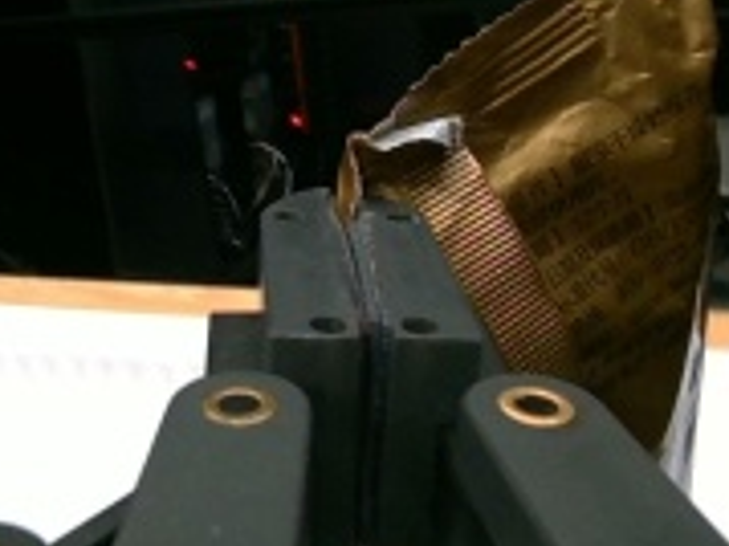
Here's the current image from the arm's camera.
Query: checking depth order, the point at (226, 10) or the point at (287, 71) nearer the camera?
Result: point at (226, 10)
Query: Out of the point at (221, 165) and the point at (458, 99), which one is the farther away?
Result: point at (221, 165)
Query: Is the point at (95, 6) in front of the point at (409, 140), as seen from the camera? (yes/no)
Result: No
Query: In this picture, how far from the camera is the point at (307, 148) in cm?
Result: 217
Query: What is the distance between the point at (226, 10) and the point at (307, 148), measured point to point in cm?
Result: 99
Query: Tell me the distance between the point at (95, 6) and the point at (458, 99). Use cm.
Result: 153
